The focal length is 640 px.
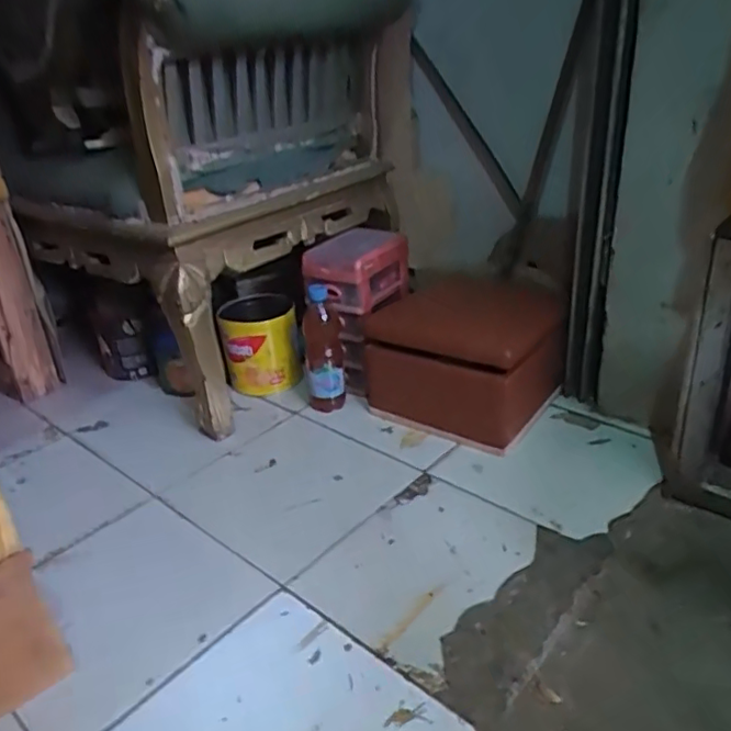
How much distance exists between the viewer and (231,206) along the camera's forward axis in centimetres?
99.6

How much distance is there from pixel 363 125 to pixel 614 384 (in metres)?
0.739

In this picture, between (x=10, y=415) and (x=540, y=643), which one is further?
(x=10, y=415)

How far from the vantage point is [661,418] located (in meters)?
1.030

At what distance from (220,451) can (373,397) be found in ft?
0.976

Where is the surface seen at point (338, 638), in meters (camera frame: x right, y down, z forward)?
(-0.031, 0.312, 0.728)

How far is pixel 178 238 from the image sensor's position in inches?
36.47

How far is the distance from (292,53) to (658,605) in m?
1.066

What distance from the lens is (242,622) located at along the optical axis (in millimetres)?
749

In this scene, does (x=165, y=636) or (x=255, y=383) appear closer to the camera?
(x=165, y=636)

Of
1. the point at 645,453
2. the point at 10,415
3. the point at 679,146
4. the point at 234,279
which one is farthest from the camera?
the point at 234,279

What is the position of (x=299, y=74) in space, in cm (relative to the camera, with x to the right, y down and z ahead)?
(-13.0, -56.8, 124.2)

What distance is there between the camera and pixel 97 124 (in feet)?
3.258

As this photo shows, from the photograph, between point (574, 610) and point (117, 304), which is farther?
point (117, 304)

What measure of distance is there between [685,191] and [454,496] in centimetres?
54.8

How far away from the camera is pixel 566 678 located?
68.5 cm

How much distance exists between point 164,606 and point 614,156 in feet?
2.950

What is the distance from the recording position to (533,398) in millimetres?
1142

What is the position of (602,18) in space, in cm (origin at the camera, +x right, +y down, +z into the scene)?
(34.0, -49.9, 91.4)

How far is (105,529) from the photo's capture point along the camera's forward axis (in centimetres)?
91.7

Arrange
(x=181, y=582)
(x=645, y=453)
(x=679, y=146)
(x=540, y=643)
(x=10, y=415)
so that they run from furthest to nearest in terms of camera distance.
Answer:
(x=10, y=415) → (x=645, y=453) → (x=679, y=146) → (x=181, y=582) → (x=540, y=643)

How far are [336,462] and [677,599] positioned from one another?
1.665ft

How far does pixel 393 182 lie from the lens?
132.7 centimetres
